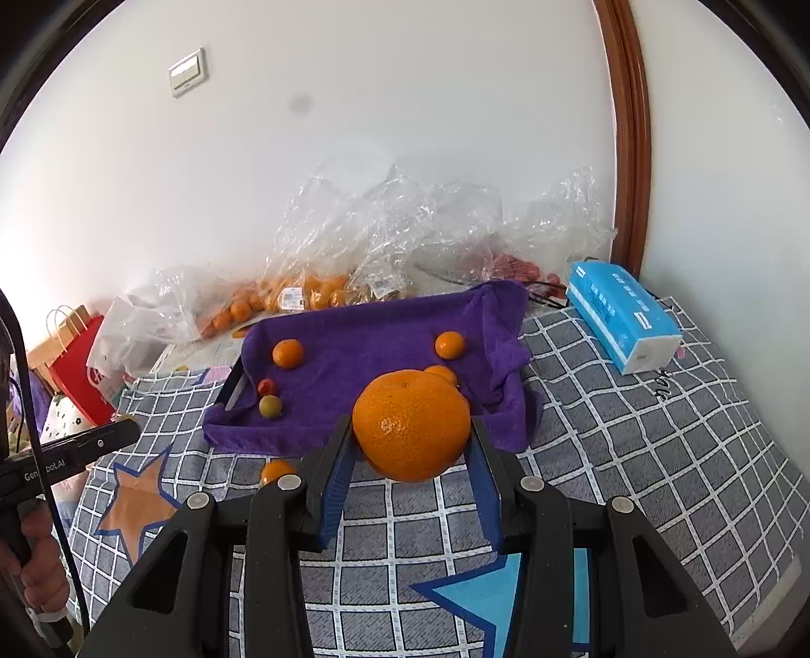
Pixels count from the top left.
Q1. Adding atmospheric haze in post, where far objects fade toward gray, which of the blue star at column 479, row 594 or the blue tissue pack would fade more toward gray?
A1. The blue tissue pack

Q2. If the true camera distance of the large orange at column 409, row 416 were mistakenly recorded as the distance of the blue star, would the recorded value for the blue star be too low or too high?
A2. Too low

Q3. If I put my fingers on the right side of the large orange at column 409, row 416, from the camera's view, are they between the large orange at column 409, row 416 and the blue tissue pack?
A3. Yes

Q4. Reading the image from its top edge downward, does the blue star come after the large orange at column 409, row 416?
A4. Yes

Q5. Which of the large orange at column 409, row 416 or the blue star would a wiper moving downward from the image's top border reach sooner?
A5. The large orange

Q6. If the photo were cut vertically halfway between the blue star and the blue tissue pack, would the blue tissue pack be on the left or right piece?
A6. Right

